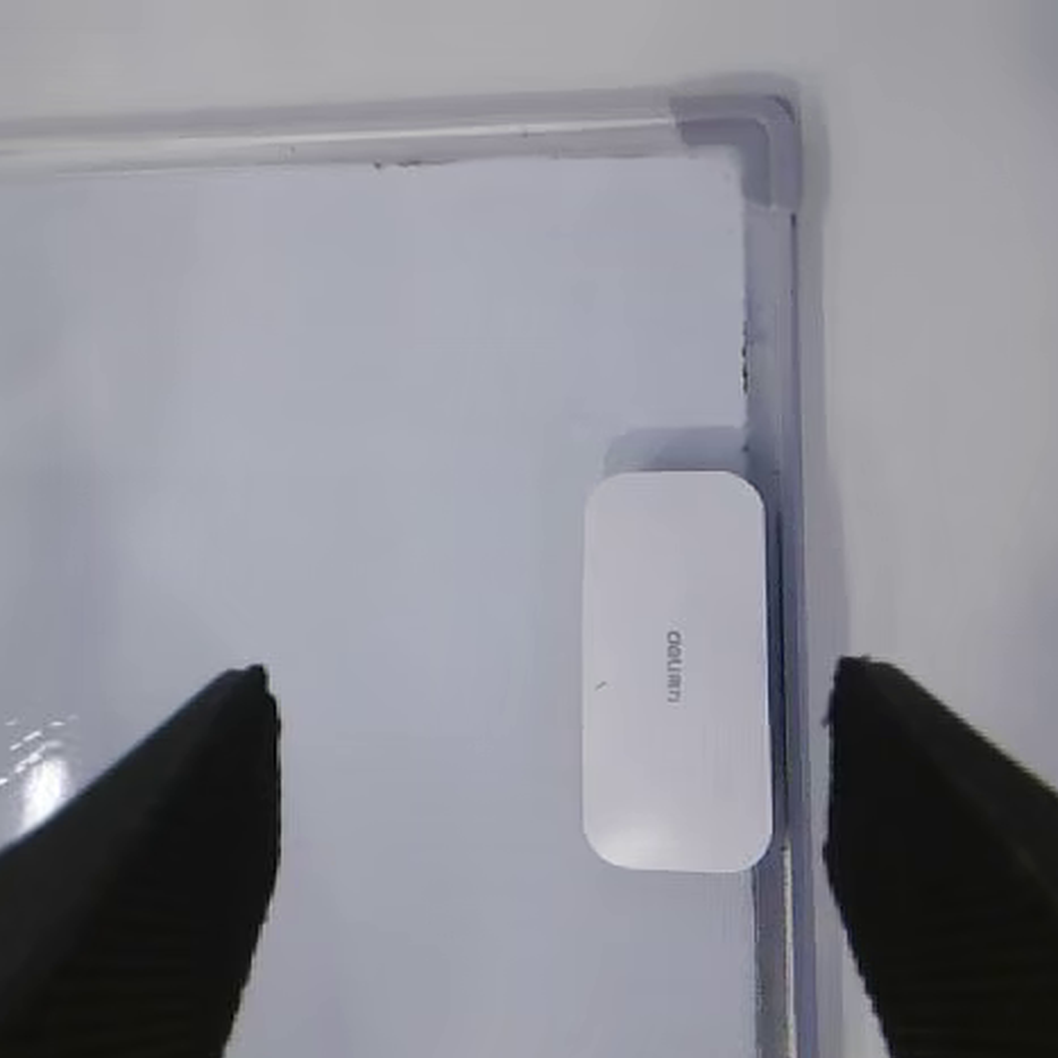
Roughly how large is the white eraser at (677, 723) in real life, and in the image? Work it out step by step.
Actual span ≈ 13.0 cm
Endpoints: (677, 472), (677, 868)
Span in the image = 868 - 472 = 396 px
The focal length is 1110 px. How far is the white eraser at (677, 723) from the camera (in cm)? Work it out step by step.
Depth = focal length · actual span / span in the image = 1110 · 13.0 / 396 = 36.4 cm
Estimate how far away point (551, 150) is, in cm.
43.1
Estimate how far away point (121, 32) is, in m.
0.464
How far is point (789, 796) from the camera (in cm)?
38.3
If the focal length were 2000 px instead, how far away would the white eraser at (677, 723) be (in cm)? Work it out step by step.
Depth = focal length · actual span / span in the image = 2000 · 13.0 / 396 = 65.7 cm
